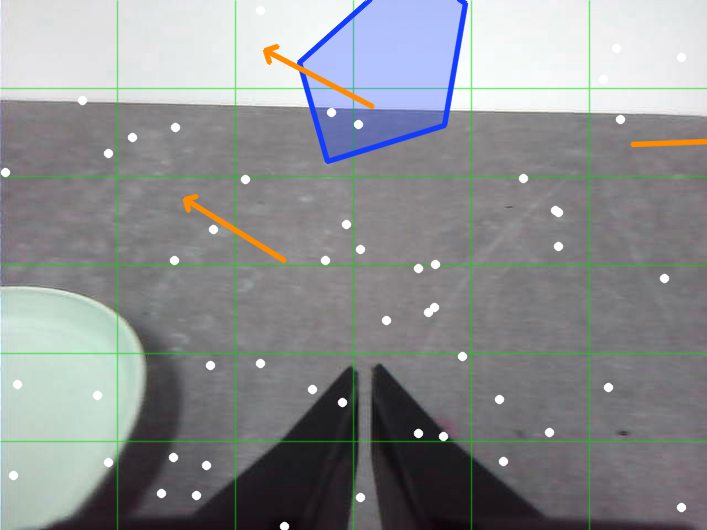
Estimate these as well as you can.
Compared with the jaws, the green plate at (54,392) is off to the left.
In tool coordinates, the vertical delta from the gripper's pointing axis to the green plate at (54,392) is 89 millimetres down.
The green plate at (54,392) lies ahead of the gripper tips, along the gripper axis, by 120 millimetres.
